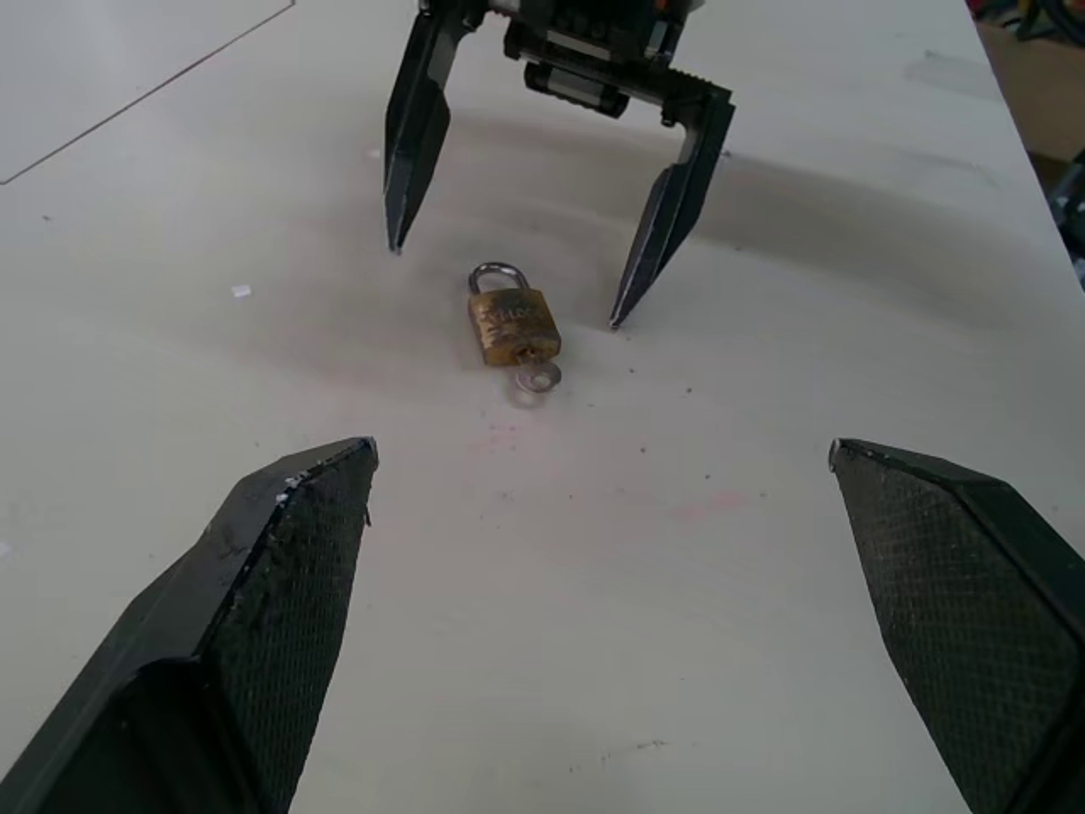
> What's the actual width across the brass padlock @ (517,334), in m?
About 0.023 meters, judging by the image.
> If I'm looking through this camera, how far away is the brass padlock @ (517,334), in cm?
19.3 centimeters, roughly.
